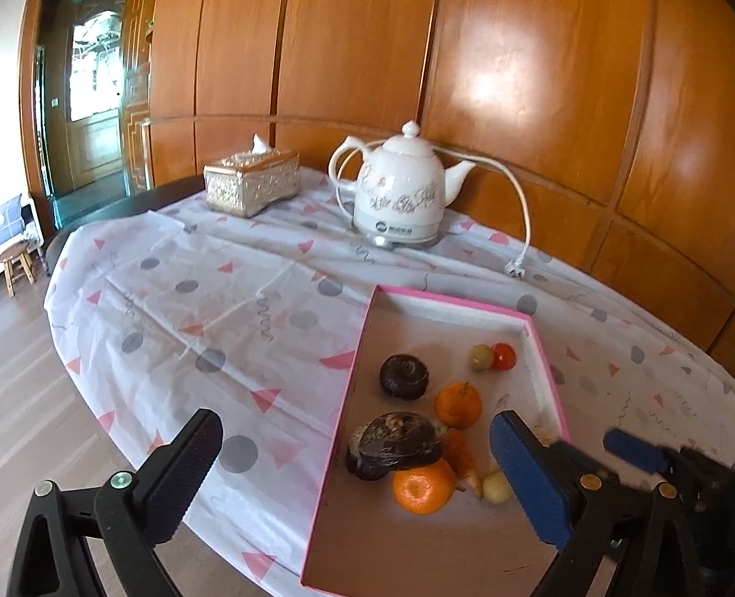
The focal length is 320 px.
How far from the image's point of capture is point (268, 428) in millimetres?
227

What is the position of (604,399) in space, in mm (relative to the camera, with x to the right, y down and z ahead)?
(289, 116, 297)

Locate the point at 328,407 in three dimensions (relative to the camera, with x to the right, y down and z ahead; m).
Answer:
(-0.032, 0.089, 0.253)

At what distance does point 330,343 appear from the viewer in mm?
317

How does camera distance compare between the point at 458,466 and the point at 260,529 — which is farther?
the point at 458,466

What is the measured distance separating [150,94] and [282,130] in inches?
31.28

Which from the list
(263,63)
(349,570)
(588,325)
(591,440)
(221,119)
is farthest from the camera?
(221,119)

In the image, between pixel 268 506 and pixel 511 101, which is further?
pixel 511 101

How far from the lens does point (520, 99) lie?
433mm

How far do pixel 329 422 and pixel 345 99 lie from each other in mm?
636

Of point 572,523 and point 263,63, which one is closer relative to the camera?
point 572,523

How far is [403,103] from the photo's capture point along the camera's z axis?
1.785 feet

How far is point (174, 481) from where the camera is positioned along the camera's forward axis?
65mm

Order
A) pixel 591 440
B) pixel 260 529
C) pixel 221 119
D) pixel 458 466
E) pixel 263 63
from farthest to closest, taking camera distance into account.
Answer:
pixel 221 119 > pixel 263 63 > pixel 591 440 > pixel 458 466 > pixel 260 529

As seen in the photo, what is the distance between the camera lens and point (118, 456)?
0.197 m

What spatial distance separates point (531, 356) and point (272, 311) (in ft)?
0.955

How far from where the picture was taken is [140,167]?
182.2cm

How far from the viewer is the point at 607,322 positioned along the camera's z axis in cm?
39.2

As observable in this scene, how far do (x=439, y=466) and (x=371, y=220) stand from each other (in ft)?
1.301

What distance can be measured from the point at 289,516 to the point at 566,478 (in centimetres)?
18.3

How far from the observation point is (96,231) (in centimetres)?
41.5

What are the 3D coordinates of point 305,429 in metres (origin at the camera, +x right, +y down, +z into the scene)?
(-0.047, 0.101, 0.232)

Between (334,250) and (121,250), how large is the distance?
36.4cm
